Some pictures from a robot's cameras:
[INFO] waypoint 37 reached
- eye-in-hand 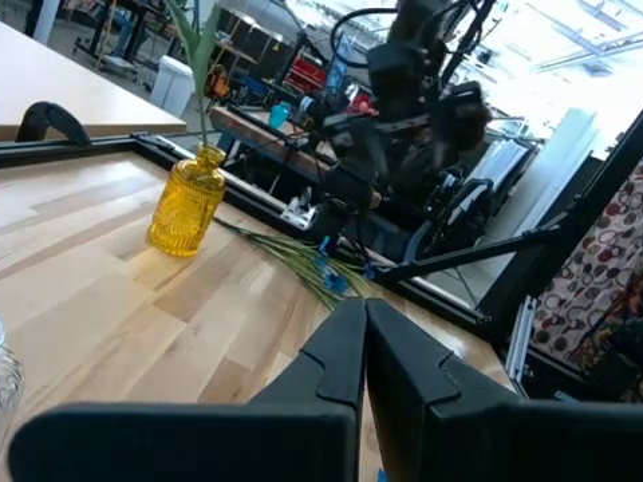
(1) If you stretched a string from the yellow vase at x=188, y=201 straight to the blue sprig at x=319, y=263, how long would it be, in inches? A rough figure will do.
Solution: approx. 10 inches
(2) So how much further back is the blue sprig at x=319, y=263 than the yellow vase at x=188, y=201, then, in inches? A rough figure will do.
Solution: approx. 8 inches
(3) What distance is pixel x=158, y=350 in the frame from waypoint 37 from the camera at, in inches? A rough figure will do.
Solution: approx. 14 inches
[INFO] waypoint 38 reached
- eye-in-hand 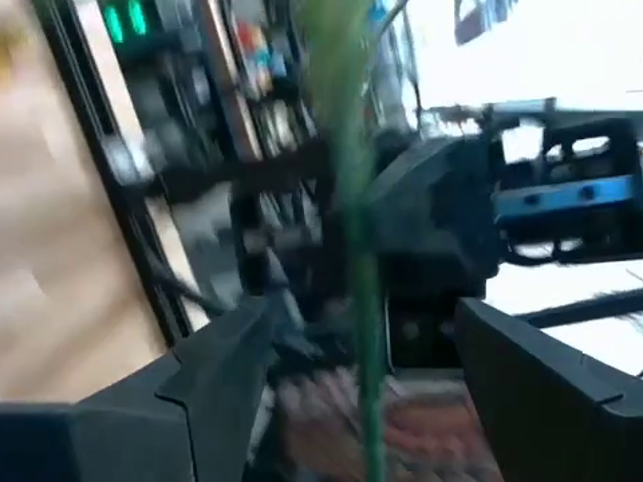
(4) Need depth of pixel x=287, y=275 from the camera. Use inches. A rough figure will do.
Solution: approx. 9 inches
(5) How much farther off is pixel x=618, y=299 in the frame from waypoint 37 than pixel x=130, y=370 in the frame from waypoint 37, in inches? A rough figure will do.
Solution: approx. 98 inches
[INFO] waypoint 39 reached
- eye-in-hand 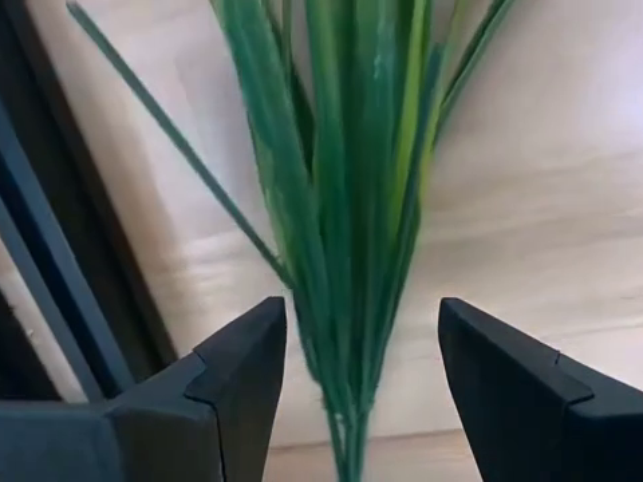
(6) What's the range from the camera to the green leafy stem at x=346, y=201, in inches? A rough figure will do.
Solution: approx. 4 inches
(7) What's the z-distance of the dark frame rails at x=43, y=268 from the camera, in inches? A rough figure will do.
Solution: approx. 5 inches
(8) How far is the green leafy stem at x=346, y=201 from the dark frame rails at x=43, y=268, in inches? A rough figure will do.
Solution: approx. 4 inches
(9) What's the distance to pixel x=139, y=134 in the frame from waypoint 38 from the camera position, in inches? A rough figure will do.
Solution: approx. 32 inches
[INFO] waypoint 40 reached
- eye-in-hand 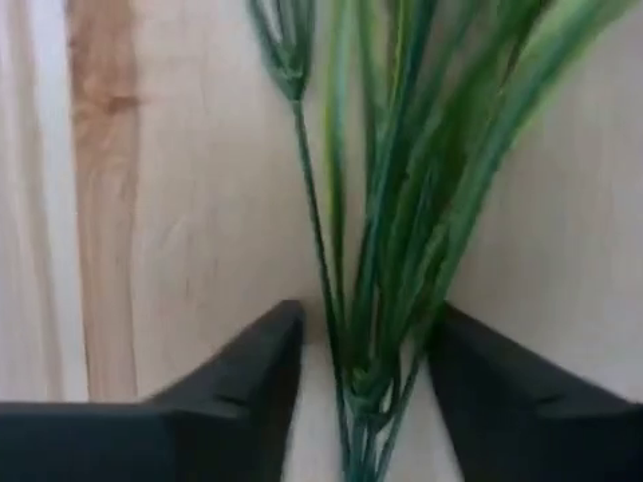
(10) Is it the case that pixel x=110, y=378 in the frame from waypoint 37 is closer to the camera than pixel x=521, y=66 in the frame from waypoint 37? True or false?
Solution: true
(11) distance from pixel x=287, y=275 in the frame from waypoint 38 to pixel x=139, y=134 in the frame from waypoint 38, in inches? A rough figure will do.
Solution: approx. 28 inches
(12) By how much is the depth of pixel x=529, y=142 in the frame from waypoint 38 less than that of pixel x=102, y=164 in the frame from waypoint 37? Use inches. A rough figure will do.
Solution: 18 inches
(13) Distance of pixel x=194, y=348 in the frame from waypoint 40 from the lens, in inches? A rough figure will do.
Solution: approx. 4 inches
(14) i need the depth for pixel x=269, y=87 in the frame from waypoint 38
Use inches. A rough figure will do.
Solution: approx. 66 inches
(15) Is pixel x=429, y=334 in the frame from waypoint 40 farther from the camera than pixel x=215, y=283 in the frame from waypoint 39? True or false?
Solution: false
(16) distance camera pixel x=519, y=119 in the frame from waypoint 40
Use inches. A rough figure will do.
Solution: approx. 4 inches
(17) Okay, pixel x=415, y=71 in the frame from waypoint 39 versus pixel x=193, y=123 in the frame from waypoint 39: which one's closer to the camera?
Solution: pixel x=415, y=71 in the frame from waypoint 39
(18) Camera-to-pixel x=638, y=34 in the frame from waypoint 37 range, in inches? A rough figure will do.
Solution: approx. 168 inches
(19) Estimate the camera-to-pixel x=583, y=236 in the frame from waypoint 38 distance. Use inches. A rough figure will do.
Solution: approx. 7 inches
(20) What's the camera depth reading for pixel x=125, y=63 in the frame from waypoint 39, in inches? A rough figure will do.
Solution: approx. 4 inches
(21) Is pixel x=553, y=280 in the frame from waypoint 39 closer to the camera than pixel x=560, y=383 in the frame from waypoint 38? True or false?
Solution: false
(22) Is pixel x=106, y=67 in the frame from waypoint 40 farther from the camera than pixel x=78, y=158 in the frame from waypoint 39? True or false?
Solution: false
